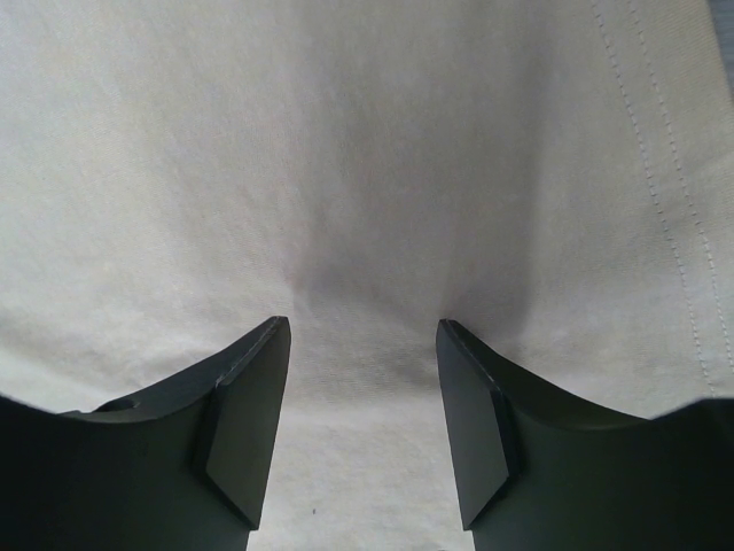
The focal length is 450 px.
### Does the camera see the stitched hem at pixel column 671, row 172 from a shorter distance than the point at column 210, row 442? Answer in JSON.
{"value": false}

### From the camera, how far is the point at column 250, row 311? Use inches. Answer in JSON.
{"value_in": 6.8}

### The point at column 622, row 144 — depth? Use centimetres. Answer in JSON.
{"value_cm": 11.8}

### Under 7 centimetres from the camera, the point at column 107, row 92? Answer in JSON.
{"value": false}

